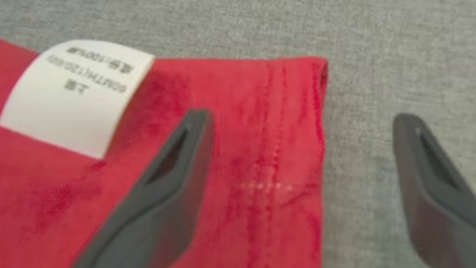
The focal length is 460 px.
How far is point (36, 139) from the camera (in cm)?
11.9
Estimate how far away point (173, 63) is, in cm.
13.4
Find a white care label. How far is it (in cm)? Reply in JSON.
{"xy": [76, 95], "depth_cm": 10.7}
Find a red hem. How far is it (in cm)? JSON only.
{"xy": [273, 162], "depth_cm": 11.6}
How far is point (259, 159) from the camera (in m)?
0.117
